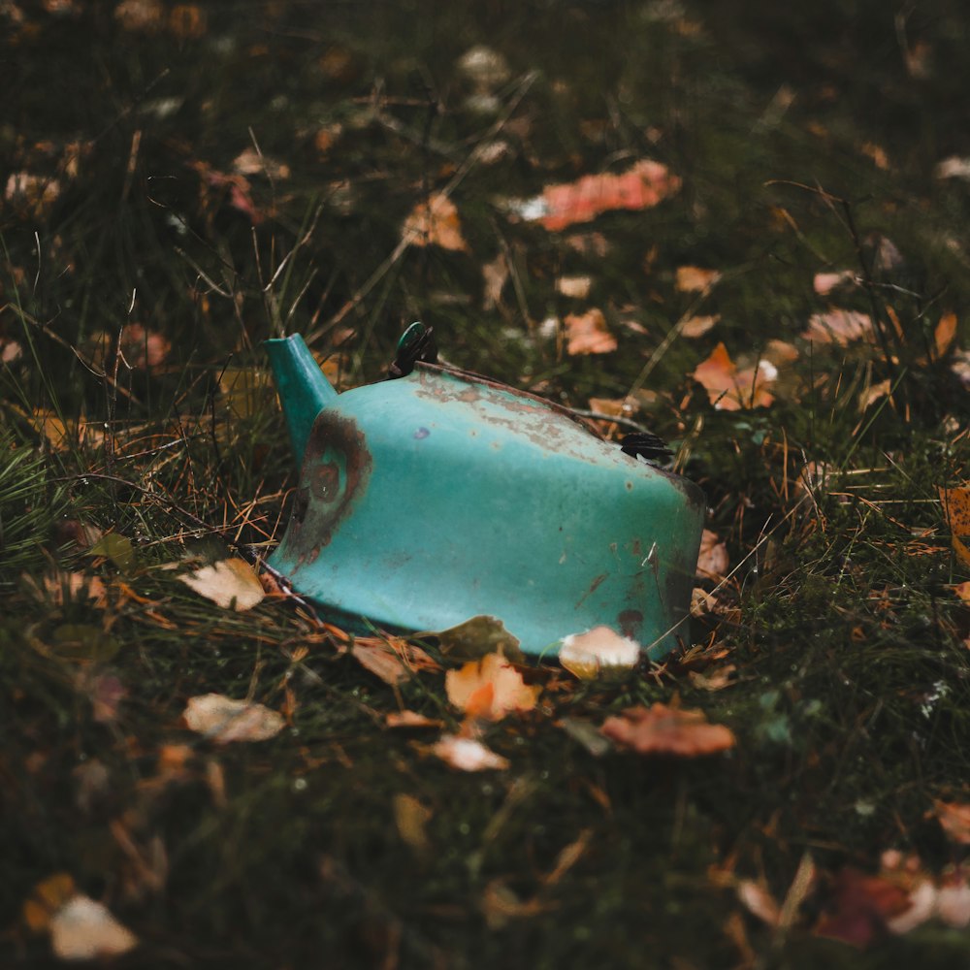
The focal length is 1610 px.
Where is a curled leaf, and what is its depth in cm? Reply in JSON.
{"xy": [667, 731], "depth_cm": 65.8}
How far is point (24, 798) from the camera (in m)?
0.613
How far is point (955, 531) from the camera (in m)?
0.836
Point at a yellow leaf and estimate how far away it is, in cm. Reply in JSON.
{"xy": [231, 719], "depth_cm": 67.0}
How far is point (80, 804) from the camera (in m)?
0.613
